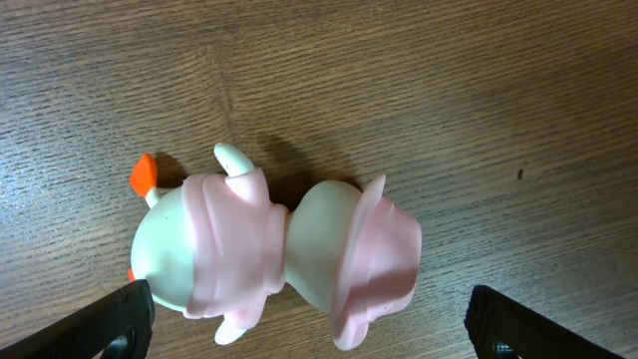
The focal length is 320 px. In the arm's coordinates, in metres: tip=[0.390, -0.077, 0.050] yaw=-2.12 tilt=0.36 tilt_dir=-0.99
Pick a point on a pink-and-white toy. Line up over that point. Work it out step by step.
Pink-and-white toy: at (222, 244)
Where the gripper would land: (308, 275)
Gap right in the image ≈ -0.028 m
Gap up in the image ≈ 0.011 m
Image right, in the arm's axes = (cos(yaw), sin(yaw)) = (cos(-2.12), sin(-2.12)) = (-0.522, -0.853)
Image up, in the arm's axes = (-sin(yaw), cos(yaw)) = (0.853, -0.522)
Move = gap right * image right + gap up * image up = -0.028 * (-0.522, -0.853) + 0.011 * (0.853, -0.522) = (0.024, 0.018) m
New position = tip + move = (0.390, -0.077) + (0.024, 0.018) = (0.414, -0.059) m
Length of the move = sqrt(0.024^2 + 0.018^2) = 0.030 m
Lined up to begin with (within 0.02 m)? 0.030 >= 0.02, so no
